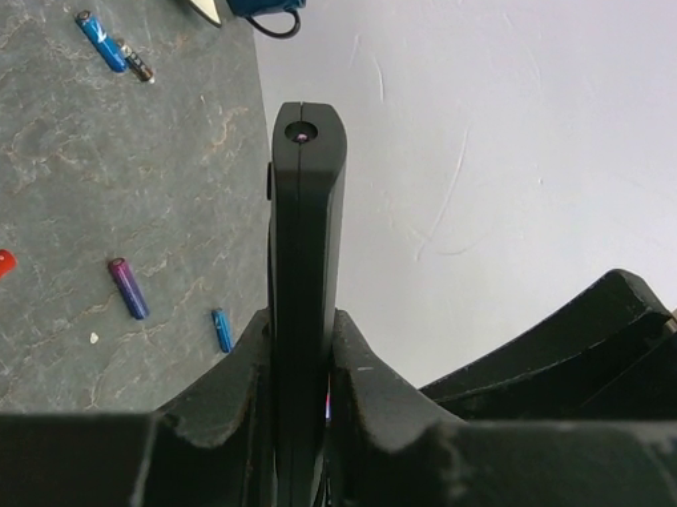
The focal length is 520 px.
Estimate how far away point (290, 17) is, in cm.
73.9
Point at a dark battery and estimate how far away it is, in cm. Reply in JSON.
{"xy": [142, 71], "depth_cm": 37.4}
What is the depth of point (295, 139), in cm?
9.3
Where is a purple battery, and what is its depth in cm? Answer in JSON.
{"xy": [120, 270], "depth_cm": 31.9}
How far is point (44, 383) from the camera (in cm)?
25.4
